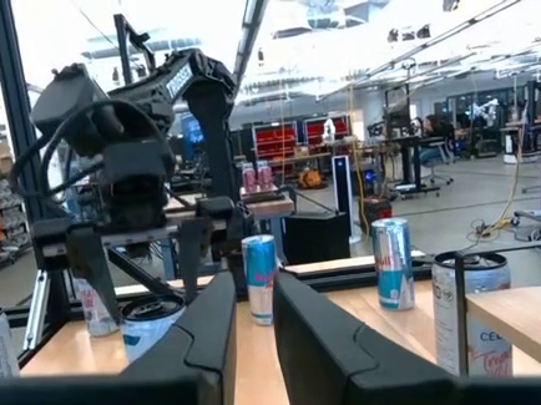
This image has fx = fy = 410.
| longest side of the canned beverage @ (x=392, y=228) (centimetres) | 13.8 |
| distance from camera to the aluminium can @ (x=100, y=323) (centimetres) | 67.1 |
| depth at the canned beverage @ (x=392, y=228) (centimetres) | 60.0 |
